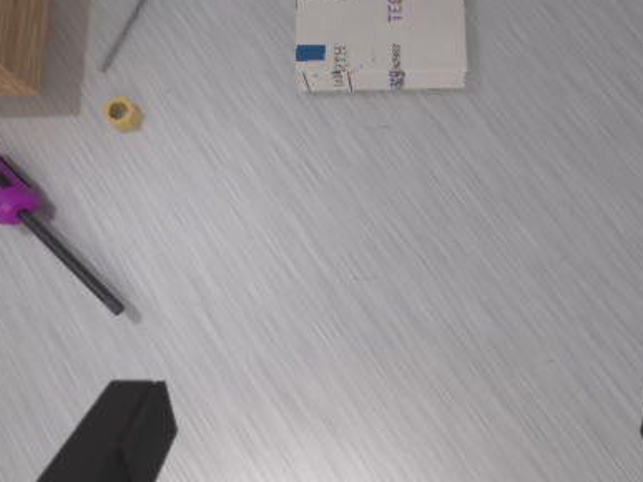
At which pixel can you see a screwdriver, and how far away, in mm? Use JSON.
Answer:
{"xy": [12, 205], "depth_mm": 334}

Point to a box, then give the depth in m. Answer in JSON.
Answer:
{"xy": [379, 14], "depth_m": 0.330}

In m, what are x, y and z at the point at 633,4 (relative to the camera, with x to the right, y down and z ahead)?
(0.188, -0.143, 0.334)

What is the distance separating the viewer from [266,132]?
0.348 metres

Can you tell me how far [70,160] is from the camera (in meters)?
0.360

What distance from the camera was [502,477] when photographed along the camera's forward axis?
0.290 meters

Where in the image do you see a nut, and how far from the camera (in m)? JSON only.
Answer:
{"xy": [115, 108], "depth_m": 0.359}

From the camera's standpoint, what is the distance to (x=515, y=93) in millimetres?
332

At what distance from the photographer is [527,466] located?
0.289 metres

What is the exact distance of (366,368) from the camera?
0.311m

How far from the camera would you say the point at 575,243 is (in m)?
0.309

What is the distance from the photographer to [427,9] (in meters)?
0.327

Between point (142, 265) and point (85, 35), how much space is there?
0.148 m

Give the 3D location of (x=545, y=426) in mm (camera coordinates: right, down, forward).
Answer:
(115, 95, 292)
